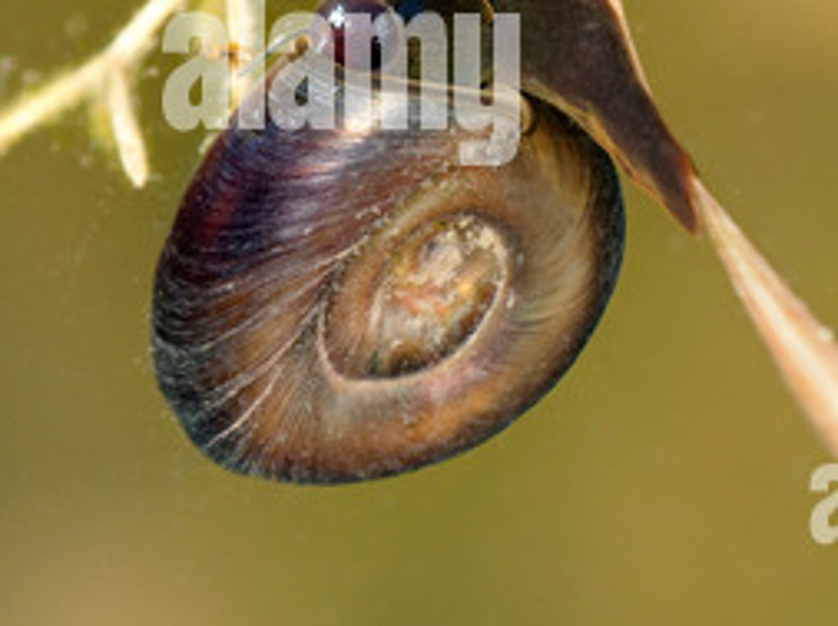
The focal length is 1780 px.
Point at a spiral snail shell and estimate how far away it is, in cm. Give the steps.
Location: (412, 233)
Edge pixels: (220, 458), (611, 8)
Size in pixels = sqrt((611 - 220)^2 + (458 - 8)^2) = 596 px
Actual size ≈ 2.7 cm
Depth = focal length * actual size / size in pixels = 1780 * 2.7 / 596 = 8.1 cm
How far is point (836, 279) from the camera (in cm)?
8.7
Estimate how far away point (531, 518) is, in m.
0.09
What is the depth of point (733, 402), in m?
0.09
